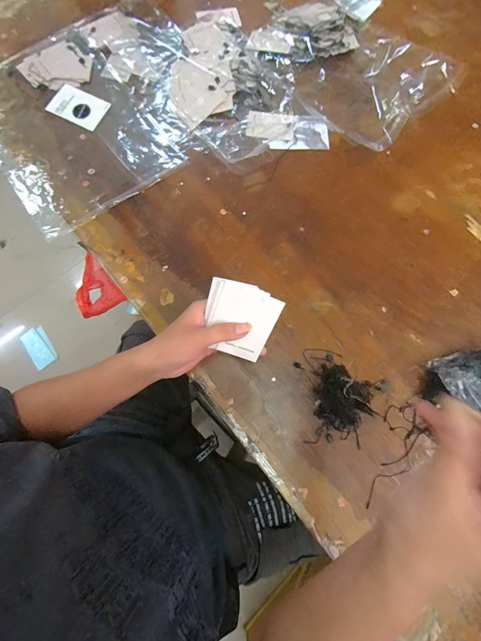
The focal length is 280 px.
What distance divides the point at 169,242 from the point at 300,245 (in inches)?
7.90

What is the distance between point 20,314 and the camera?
115.6 centimetres

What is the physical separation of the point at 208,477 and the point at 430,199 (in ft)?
1.941

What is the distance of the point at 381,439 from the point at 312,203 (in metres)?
0.362

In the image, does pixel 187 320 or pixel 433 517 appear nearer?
pixel 433 517

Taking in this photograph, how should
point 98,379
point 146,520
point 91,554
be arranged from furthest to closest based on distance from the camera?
point 98,379
point 146,520
point 91,554

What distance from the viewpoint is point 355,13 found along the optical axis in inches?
21.26

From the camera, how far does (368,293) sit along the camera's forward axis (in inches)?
16.48

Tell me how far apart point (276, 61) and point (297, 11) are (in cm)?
12.1

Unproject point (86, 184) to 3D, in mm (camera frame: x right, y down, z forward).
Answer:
(-246, -216, 449)

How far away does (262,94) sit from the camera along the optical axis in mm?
483

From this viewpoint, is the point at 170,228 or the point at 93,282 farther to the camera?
the point at 93,282

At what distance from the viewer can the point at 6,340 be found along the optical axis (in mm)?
1188

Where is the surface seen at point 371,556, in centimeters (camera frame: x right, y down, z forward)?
(9.6, 17.4, 20.7)

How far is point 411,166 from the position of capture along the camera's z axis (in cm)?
46.9

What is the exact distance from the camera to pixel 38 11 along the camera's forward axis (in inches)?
20.75

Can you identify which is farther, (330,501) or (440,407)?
(330,501)

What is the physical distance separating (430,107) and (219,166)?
35.1 cm

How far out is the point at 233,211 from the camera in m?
0.447

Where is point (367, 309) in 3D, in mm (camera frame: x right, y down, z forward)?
(186, -17, 413)

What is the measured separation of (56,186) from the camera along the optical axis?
452 millimetres

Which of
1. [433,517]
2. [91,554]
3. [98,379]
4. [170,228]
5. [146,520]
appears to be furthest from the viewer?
[170,228]

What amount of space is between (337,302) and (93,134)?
48.4cm
